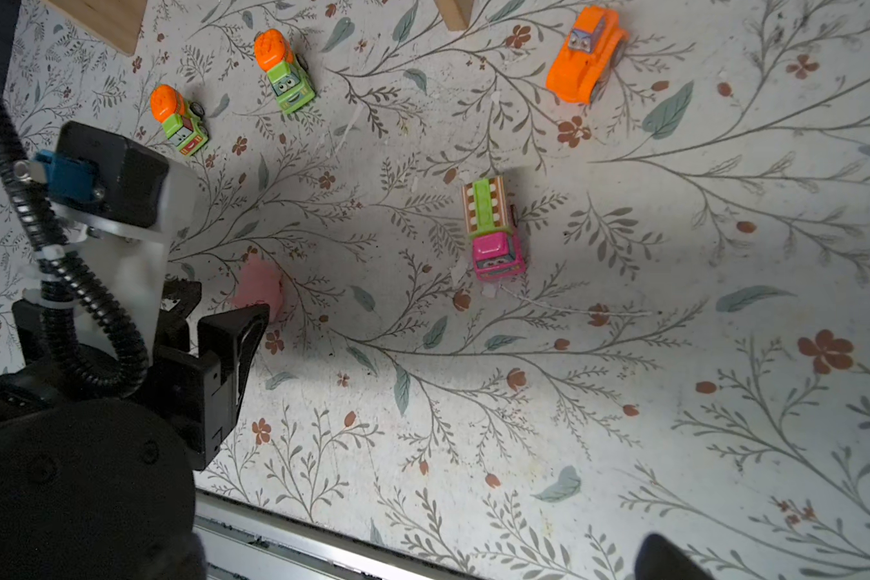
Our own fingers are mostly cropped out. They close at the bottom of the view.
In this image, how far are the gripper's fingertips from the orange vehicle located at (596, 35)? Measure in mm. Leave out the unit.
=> 252
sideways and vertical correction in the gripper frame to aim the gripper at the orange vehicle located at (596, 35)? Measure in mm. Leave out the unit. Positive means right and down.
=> (97, -105)
